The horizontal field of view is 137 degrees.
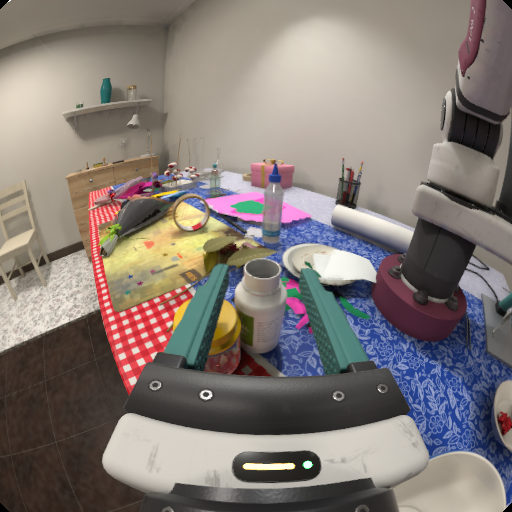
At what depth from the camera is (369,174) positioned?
2.338ft

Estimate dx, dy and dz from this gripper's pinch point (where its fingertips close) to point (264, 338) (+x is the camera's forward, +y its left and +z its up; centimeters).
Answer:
(3.5, -0.2, -6.6)

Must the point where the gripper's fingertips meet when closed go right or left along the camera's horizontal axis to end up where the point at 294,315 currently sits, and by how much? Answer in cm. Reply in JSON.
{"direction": "right", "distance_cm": 4.4}

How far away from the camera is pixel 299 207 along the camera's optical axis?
2.194ft

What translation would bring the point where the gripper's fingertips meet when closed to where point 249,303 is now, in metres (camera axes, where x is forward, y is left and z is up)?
(0.017, 0.012, -0.026)

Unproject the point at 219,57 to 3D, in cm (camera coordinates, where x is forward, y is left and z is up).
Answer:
(101.3, 25.2, 136.9)

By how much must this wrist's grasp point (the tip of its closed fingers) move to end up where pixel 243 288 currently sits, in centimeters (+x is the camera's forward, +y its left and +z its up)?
(2.3, 1.8, -1.3)

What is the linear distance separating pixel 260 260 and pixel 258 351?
9.9 cm

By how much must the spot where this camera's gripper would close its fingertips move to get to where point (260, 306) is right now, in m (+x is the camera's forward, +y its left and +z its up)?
(0.014, 0.003, -0.028)

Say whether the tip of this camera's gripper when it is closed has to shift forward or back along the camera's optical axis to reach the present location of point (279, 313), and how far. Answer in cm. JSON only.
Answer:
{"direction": "forward", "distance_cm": 2.5}

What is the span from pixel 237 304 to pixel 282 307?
42mm

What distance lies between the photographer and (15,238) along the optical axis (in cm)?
110.3

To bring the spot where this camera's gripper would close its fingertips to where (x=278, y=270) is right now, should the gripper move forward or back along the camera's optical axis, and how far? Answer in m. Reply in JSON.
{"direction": "forward", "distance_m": 0.026}

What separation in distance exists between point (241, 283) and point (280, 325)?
59mm

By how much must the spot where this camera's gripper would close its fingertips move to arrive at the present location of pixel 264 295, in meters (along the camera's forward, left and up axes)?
(0.014, -0.001, -0.018)

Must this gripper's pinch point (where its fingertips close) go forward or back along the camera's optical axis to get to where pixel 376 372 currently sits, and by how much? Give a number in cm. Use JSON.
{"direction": "back", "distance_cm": 11.2}

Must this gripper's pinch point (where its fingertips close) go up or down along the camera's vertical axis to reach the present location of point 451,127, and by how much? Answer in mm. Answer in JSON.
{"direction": "up", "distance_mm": 169}

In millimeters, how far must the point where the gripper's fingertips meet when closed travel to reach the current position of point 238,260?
158

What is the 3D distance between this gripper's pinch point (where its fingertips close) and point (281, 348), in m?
0.109

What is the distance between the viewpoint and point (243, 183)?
0.954 metres
